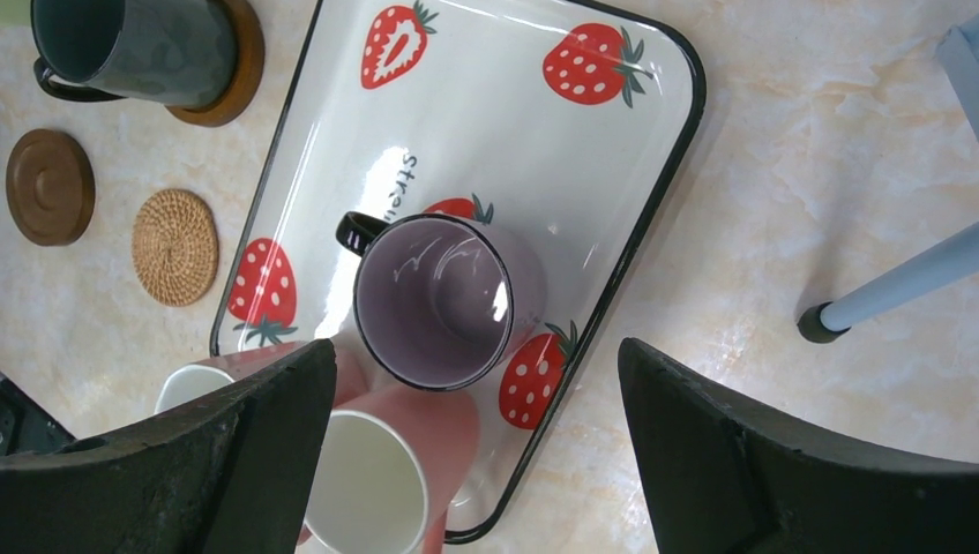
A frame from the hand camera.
Q1. my fingertips and the strawberry-print tray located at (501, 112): how far apart?
A1. The gap between the jaw tips and the strawberry-print tray is about 21.3 cm.

Q2. If we only count the gripper's forward direction, how far is the tan woven coaster located at (174, 236) from the fingertips?
A2. The along-axis distance from the fingertips to the tan woven coaster located at (174, 236) works out to 21.9 cm.

Q3. how far the dark green mug from gripper fingers
A3. From the fingertips, the distance to the dark green mug comes to 31.7 cm.

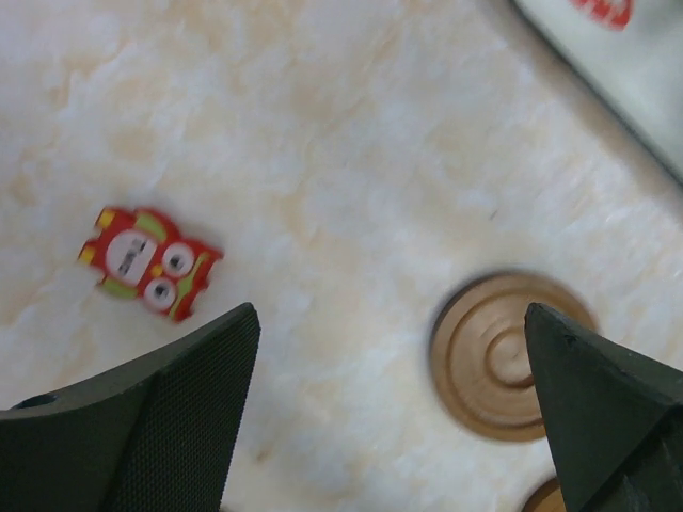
Q4. my fingertips and the strawberry-print tray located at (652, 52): how far apart?
A4. The gap between the jaw tips and the strawberry-print tray is about 25.2 cm.

Q5. If we only count the gripper's forward direction, how far is the ringed coaster located at (479, 354) from the fingertips?
A5. The along-axis distance from the fingertips to the ringed coaster located at (479, 354) works out to 5.7 cm.

